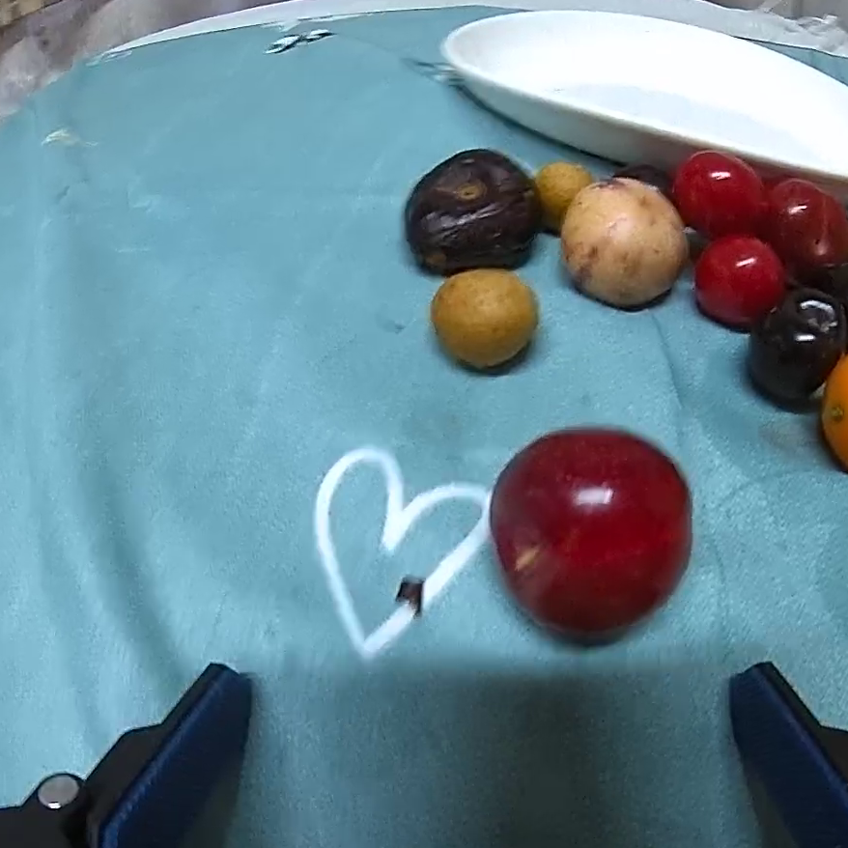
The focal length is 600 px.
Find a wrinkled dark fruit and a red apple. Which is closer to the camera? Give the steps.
Wrinkled dark fruit: at (471, 211), depth ≈ 16.3 cm
Red apple: at (590, 534), depth ≈ 9.4 cm
Compare the depths: 9.4 < 16.3
Closer to the camera: red apple
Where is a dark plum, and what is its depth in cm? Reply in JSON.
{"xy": [798, 346], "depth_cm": 13.5}
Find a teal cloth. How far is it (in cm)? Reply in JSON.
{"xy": [102, 349], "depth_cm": 15.2}
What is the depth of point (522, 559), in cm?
10.1
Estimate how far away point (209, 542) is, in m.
0.123
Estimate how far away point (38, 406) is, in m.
0.139
